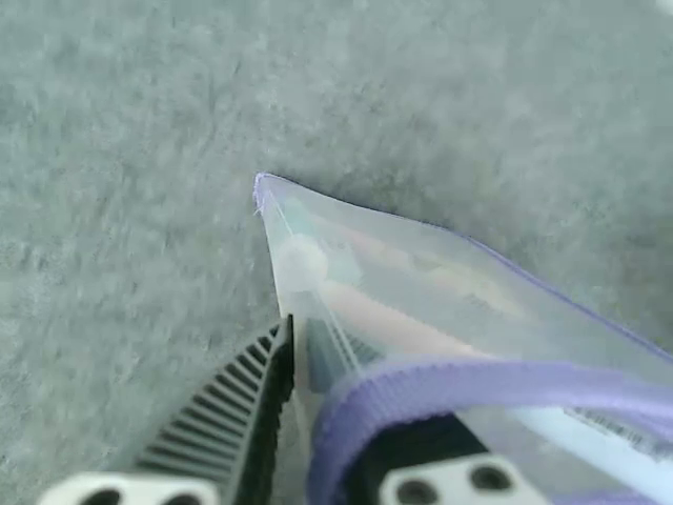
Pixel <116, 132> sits 267 mm from the camera.
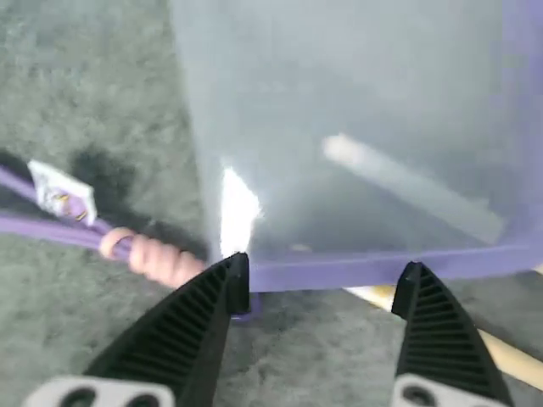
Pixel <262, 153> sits 165 mm from the camera.
